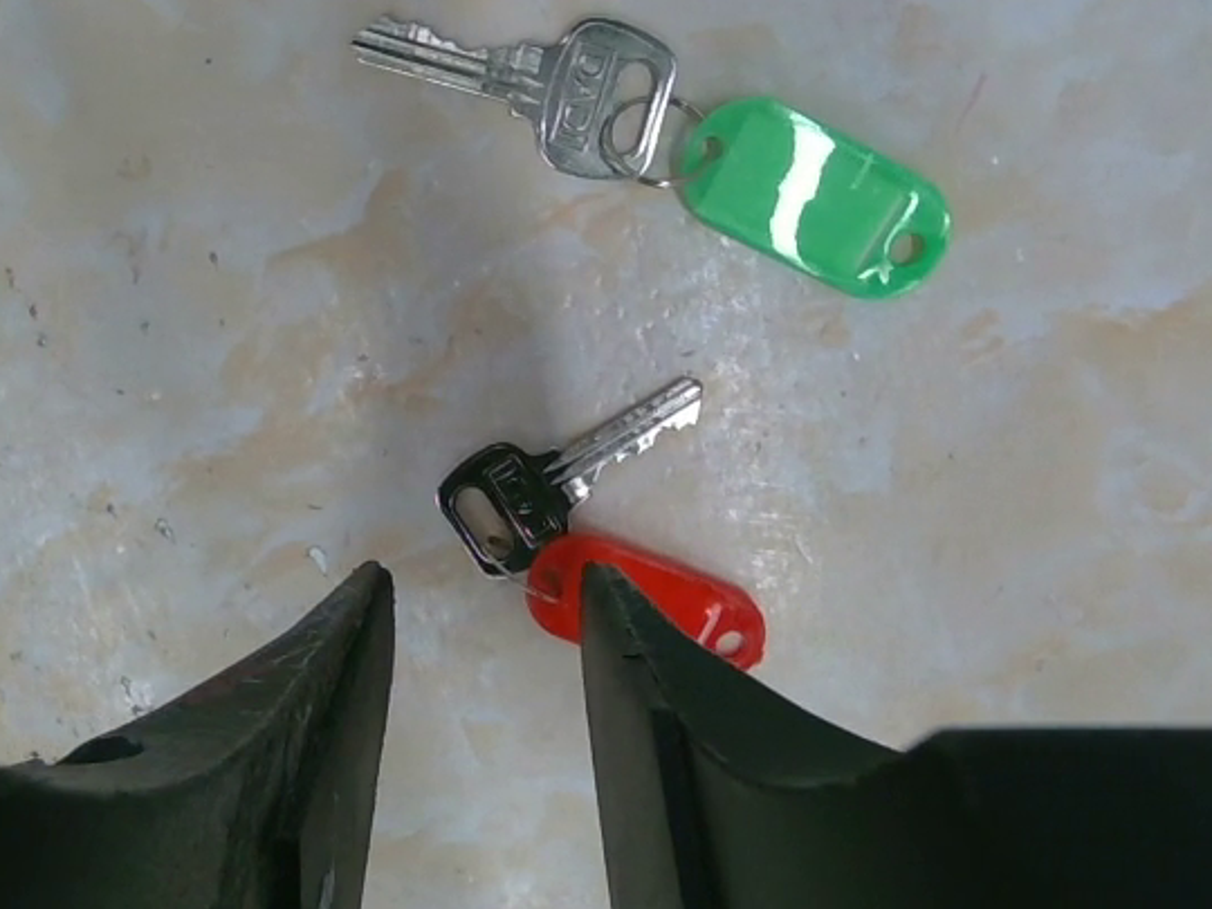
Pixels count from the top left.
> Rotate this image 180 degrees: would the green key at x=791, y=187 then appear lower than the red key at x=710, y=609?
yes
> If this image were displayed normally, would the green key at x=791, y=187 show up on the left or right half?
right
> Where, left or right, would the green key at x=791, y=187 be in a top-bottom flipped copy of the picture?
right
